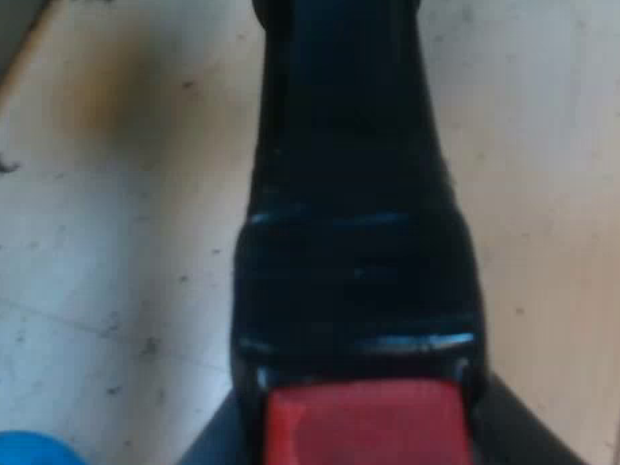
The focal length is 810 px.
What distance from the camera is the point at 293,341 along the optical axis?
8.9 centimetres

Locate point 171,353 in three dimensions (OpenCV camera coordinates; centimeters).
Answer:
(-4.4, 3.9, 26.1)

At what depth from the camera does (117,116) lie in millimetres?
289

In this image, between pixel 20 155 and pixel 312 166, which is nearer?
pixel 312 166

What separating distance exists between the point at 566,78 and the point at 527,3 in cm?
3.7

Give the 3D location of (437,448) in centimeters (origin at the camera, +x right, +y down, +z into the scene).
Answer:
(1.3, 2.2, 8.4)

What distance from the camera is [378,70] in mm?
108

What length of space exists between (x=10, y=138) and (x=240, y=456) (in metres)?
0.218

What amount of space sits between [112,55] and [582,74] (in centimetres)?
18.3

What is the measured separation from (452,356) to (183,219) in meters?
0.199

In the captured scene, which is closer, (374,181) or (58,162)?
(374,181)

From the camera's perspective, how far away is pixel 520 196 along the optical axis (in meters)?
0.302

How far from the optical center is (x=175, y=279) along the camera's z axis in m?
0.271

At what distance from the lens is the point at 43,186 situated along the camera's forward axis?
0.903 feet

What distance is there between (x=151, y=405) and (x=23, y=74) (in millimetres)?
125

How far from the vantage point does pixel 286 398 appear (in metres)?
0.087

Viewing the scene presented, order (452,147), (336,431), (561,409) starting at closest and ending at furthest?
(336,431) → (561,409) → (452,147)

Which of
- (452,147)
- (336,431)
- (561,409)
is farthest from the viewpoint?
(452,147)

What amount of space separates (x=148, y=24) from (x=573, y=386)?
199mm

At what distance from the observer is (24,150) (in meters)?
0.279

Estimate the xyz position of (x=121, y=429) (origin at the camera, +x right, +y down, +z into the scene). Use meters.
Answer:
(-0.057, 0.060, 0.251)

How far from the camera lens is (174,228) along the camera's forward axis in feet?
0.910

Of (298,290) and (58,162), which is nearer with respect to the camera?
(298,290)
